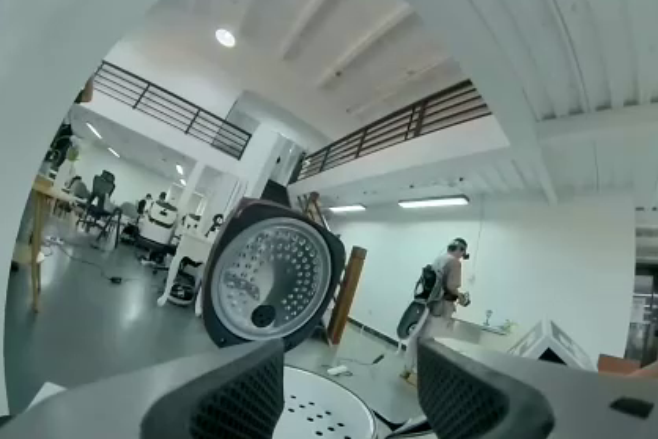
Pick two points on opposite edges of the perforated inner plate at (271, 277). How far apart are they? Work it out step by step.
Physical size ~ 22.6 cm
Opposite edges: (225, 326), (317, 233)
Size in pixels = sqrt((317 - 225)**2 + (326 - 233)**2) = 131 px
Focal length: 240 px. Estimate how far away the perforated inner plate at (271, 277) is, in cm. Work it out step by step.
Depth = focal length * physical size / size in pixels = 240 * 22.6 / 131 = 41.4 cm
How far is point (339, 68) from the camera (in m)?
5.670
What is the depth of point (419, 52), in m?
4.749
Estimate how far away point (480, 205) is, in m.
3.218
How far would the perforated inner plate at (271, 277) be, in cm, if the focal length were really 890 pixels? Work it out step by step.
Depth = focal length * physical size / size in pixels = 890 * 22.6 / 131 = 153.5 cm
